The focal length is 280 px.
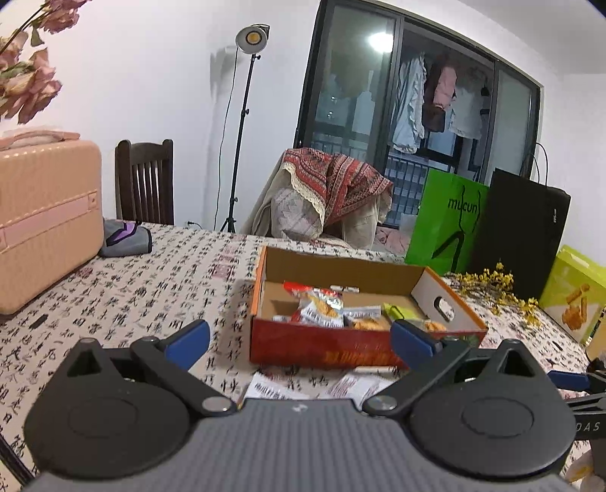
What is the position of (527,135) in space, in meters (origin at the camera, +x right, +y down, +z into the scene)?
(2.266, -1.164, 1.956)

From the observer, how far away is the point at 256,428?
51 mm

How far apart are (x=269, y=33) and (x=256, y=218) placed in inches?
52.11

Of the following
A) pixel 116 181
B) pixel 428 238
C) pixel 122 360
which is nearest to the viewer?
pixel 122 360

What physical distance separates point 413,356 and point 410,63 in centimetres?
298.2

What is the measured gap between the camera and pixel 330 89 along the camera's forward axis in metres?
1.867

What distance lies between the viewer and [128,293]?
39.5cm

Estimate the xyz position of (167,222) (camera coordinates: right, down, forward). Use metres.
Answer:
(-0.578, -0.132, 1.142)

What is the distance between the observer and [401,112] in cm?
234.9

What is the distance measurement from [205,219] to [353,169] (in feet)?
3.649

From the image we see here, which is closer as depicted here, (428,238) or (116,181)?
(428,238)

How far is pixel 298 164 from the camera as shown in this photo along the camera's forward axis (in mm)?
1238

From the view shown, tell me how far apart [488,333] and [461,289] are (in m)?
0.187

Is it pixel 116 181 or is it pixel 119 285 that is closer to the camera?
pixel 119 285

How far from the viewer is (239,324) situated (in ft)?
1.278

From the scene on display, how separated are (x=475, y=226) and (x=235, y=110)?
152.8 centimetres

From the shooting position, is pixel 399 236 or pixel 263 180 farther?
pixel 399 236

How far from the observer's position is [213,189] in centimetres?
180.1

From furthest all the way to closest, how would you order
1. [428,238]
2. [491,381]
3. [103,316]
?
[428,238], [103,316], [491,381]

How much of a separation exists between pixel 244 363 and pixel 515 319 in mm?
600

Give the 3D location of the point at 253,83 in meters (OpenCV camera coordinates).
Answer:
(-0.304, -1.095, 1.581)

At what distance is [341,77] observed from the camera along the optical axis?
6.012 feet

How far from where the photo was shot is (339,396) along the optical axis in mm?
263
